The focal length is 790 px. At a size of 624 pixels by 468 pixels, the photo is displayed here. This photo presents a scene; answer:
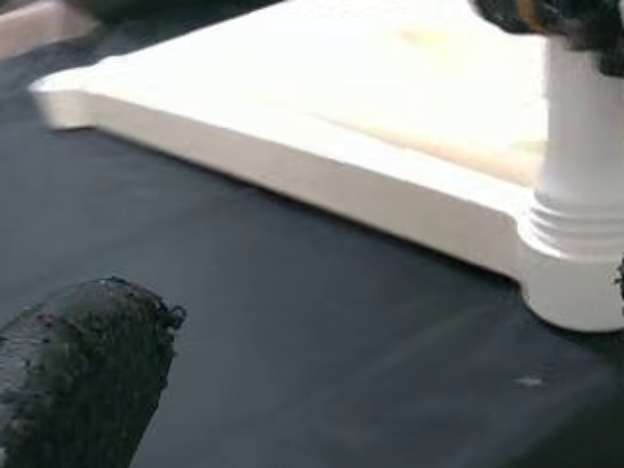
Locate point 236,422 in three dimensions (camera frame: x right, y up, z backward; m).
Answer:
(-0.027, -0.067, -0.287)

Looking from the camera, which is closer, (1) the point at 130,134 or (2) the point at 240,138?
(2) the point at 240,138

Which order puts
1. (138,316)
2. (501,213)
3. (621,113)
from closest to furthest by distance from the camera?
(138,316), (621,113), (501,213)

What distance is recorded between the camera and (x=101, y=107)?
0.57 meters

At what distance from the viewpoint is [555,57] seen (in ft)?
0.84

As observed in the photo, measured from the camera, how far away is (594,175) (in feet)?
0.87

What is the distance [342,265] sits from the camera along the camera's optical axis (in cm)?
37.1

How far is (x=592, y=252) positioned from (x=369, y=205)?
0.13 meters

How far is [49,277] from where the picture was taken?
1.321 ft

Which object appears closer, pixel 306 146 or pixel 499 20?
pixel 499 20

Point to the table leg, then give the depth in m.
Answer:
[576, 188], 0.270 m

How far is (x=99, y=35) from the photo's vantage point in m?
0.85

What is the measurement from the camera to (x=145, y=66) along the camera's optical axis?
614mm

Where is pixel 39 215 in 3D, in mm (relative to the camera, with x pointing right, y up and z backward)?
(-159, 11, -471)

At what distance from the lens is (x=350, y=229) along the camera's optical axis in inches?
15.74

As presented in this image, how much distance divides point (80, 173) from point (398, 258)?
250mm

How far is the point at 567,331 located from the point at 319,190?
158 millimetres

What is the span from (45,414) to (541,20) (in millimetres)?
205
